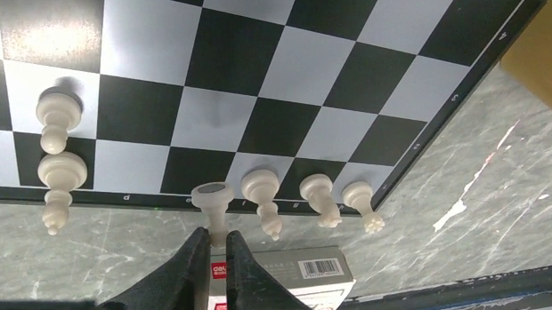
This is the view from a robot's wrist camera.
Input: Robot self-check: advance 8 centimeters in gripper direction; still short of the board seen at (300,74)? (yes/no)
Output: No
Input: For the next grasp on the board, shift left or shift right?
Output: Right
